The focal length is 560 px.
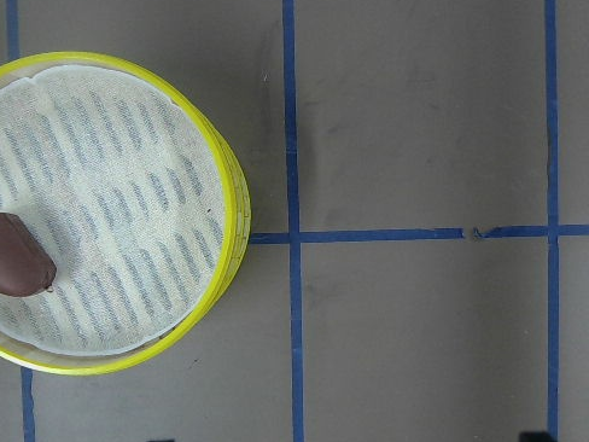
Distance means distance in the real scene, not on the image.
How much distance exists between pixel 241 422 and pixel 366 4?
1.288 ft

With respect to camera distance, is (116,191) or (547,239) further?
(547,239)

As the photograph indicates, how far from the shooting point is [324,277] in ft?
1.655

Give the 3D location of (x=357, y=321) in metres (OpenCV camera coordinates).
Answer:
(0.058, 0.092, 0.506)

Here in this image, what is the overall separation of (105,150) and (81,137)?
0.065 feet

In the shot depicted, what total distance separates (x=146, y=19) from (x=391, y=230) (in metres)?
0.285

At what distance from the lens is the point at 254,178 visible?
1.647ft

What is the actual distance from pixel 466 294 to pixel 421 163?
126mm

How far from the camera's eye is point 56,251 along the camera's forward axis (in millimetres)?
422

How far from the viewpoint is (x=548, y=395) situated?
510mm

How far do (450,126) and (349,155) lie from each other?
95 millimetres

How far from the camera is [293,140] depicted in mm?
502

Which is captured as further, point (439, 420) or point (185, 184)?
point (439, 420)

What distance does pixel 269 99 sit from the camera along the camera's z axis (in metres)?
0.501

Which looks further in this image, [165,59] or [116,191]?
[165,59]

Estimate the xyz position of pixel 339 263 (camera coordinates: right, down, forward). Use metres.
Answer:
(0.041, 0.039, 0.504)

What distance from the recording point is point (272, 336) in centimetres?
50.4

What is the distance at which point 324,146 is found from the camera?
50.2 cm

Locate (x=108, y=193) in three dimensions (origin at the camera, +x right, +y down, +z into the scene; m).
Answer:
(-0.139, -0.020, 0.420)

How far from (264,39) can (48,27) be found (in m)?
0.189

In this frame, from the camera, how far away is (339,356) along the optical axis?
506mm
